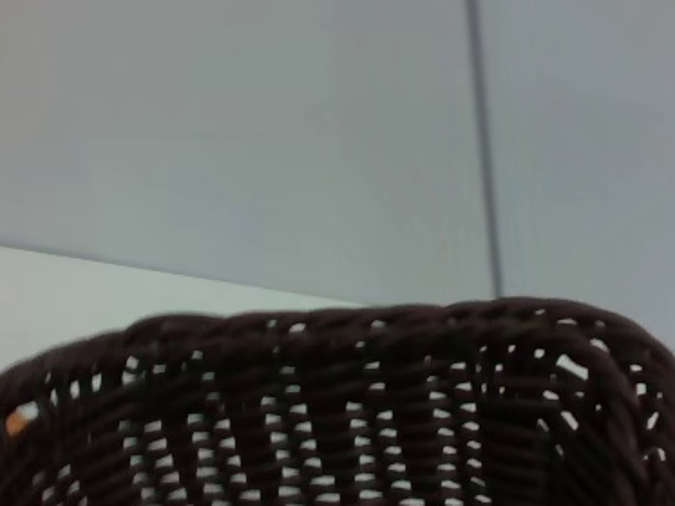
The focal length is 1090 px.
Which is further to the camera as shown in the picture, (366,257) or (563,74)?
(366,257)

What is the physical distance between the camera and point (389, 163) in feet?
1.684

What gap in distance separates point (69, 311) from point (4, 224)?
97 mm

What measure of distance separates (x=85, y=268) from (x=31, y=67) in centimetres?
12.2

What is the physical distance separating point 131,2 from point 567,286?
24.4cm

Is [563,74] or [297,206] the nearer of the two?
[563,74]

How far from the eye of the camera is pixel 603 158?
0.463 meters

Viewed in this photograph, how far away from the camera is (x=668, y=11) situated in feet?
1.344

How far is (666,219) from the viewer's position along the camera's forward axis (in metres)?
0.471

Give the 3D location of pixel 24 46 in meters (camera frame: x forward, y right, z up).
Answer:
(0.553, -0.157, 0.104)

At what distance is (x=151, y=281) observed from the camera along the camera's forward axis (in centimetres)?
60.4

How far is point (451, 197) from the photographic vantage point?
51.2 cm

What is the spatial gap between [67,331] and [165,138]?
0.368 ft

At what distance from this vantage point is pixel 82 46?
0.542m

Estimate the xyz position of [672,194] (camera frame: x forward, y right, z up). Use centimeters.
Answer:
(46.2, 14.0, 2.5)

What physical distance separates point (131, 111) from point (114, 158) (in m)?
0.037

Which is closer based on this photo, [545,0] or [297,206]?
[545,0]

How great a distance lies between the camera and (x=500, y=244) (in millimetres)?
518

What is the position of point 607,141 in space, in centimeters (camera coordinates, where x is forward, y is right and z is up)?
(45.6, 11.2, 4.6)

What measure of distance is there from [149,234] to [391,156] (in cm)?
17.1

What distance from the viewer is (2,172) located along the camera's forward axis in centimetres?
62.0
